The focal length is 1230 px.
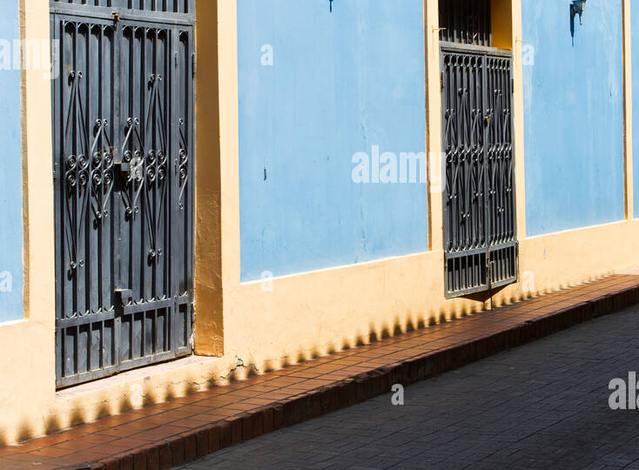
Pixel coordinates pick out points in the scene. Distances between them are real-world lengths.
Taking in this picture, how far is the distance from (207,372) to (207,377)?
0.12ft

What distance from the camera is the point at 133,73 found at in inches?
307

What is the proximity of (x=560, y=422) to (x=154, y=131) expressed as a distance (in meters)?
3.15

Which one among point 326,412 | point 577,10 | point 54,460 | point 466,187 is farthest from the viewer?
point 577,10

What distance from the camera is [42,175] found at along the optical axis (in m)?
6.88

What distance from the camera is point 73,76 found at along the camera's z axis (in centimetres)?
730

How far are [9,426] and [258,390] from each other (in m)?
1.83

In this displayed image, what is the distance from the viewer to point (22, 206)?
6.82m

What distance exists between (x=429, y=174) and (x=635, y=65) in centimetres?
543

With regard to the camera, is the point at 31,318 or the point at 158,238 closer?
the point at 31,318

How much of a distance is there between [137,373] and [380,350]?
7.40 feet

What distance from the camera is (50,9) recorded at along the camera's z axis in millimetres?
7119

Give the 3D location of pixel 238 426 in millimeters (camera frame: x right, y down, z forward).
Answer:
(-465, 1109, 7241)

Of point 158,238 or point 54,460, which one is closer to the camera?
point 54,460

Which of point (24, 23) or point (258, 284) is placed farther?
point (258, 284)

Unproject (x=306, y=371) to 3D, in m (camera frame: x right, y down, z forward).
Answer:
(-0.09, 0.95, 8.62)

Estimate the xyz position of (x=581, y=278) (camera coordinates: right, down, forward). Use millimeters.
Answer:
(2861, 482, 13333)

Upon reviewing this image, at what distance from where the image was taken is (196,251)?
8.30 m

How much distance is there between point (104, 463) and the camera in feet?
20.5

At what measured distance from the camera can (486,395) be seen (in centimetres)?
851

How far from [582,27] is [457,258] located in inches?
154

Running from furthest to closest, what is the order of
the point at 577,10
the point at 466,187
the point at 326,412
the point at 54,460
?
the point at 577,10 > the point at 466,187 > the point at 326,412 > the point at 54,460

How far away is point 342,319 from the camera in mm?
9422
